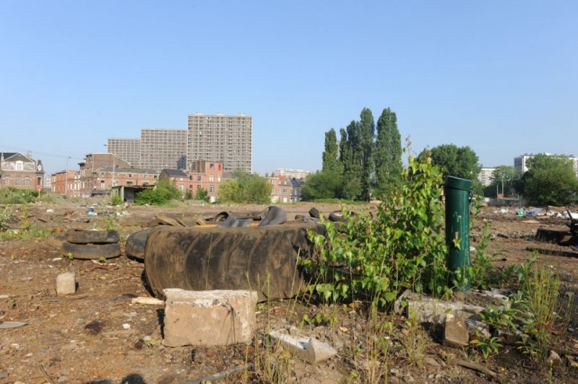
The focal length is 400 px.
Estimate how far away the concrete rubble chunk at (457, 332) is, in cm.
293.0
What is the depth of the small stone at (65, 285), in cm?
458.2
